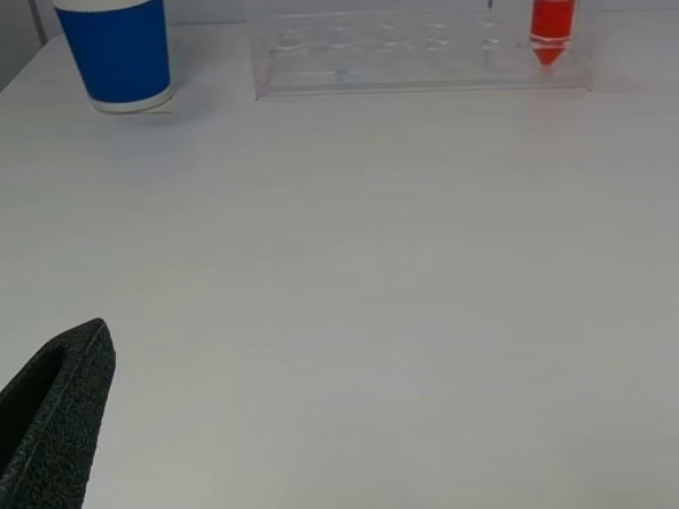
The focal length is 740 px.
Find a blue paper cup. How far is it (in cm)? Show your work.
Position in the image: (130, 49)
Opposite edges: (67, 35), (165, 27)
Apparent size = √((165 - 67)² + (35 - 27)²) = 98 px
Physical size ≈ 6.4 cm
Depth = focal length · physical size / apparent size = 740 · 6.4 / 98 = 48.3 cm
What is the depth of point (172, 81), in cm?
55.9
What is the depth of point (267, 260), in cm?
37.1
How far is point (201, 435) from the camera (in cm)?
28.6
